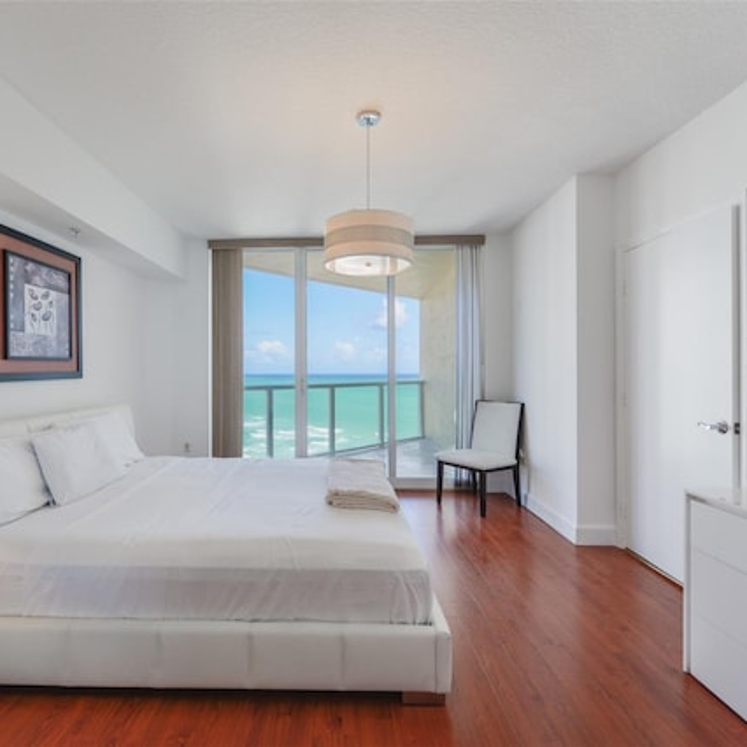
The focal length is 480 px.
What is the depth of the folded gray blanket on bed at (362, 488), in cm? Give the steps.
Edge pixels: (325, 493), (396, 493)
Real span ≈ 35.7 cm
Apparent span = 396 - 325 = 71 px
Distance = focal length · real span / apparent span = 480 · 35.7 / 71 = 241.4 cm
